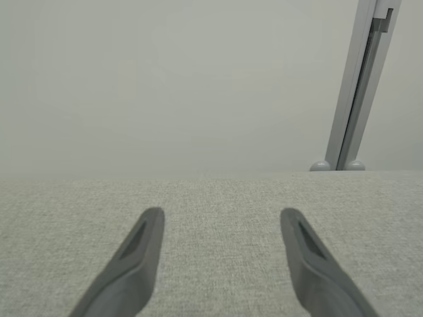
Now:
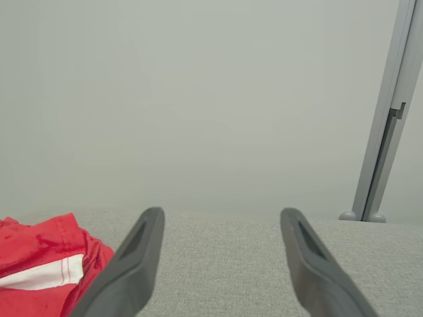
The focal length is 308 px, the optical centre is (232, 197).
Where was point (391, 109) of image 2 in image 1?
[374, 20]
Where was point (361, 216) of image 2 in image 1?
[336, 165]
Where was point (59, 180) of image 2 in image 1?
out of view
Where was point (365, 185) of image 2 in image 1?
[340, 127]
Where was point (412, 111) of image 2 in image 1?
[400, 22]
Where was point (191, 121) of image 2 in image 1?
[98, 46]
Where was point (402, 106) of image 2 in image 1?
[388, 13]
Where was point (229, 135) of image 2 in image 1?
[157, 64]
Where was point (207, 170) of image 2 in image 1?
[131, 118]
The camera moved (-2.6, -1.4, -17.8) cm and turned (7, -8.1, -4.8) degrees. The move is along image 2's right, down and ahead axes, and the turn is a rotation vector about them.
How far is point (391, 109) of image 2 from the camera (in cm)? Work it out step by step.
In image 1: (374, 20)
Lens distortion: small
With the camera's turn undone = (374, 20) rotated by (-7, 8.1, 4.8) degrees = (434, 69)
Disparity in x = 434 − 391 = 43 px
Pixels from centre = 434 − 232 = 202 px
Depth = (focal length × move right − pixels from centre × move ahead) / disparity = (308 × (-2.6) − 202 × (-17.8)) / 43 = (-800.8 − (-3595.6)) / 43 = 2794.8 / 43 = 65.0 cm
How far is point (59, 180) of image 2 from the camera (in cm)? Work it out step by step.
In image 1: out of view, so can't triangulate
Estimated depth ≈ 76.4 cm
